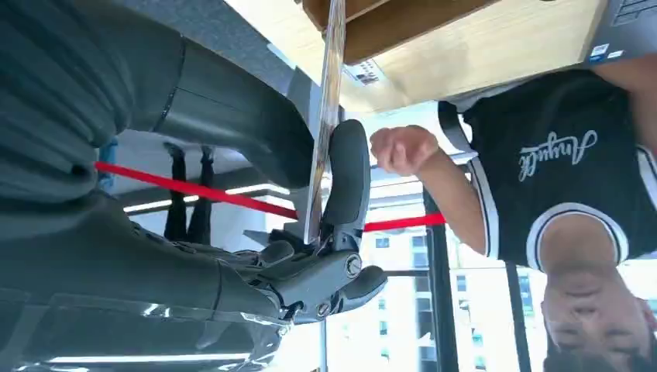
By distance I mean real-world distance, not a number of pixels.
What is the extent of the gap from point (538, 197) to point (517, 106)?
0.229 metres

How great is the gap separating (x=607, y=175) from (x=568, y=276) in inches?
9.32

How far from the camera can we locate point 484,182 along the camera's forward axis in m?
0.850

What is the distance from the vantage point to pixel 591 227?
2.323 feet

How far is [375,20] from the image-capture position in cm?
26.4

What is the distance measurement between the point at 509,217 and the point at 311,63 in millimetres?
609

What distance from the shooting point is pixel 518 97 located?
32.37 inches

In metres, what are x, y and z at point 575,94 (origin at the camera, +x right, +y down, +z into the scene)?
(0.561, -0.213, 0.755)

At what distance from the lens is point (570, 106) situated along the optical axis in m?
0.763

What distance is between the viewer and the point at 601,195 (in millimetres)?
714

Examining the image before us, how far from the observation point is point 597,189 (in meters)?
0.718

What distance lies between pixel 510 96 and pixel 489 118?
71 millimetres

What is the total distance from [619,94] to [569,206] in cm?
27.0

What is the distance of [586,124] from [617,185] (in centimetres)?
14.7

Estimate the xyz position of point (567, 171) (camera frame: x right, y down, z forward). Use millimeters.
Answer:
(541, -38, 752)

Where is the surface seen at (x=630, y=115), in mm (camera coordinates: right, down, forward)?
(651, -157, 717)

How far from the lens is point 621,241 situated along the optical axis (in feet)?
2.282

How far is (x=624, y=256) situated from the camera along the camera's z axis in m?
0.697
